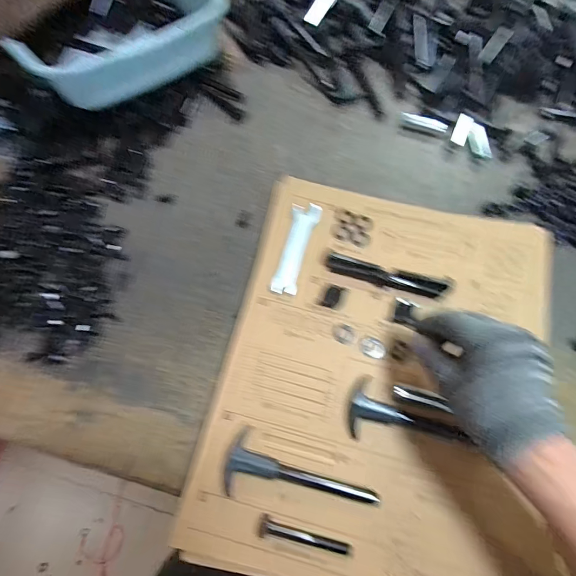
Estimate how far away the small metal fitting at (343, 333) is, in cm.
36.8
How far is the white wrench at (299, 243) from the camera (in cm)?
39.6
